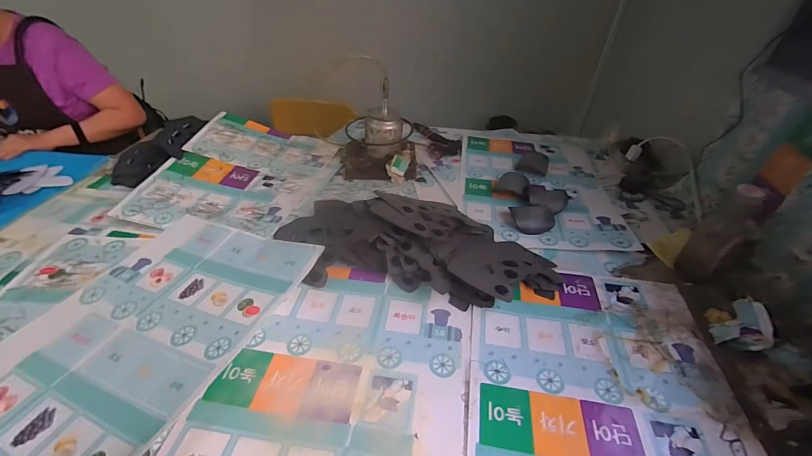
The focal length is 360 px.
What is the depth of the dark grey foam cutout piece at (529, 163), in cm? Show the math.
Edges: (516, 162), (547, 169)
Real size ≈ 9.3 cm
Size in pixels = √((547 - 516)² + (169 - 162)²) = 32 px
Distance from the camera = focal length · real size / size in pixels = 360 · 9.3 / 32 = 104.6 cm
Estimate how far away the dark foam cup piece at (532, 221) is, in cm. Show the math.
Edges: (513, 221), (554, 217)
Real size ≈ 9.7 cm
Size in pixels = √((554 - 513)² + (221 - 217)²) = 41 px
Distance from the camera = focal length · real size / size in pixels = 360 · 9.7 / 41 = 85.2 cm
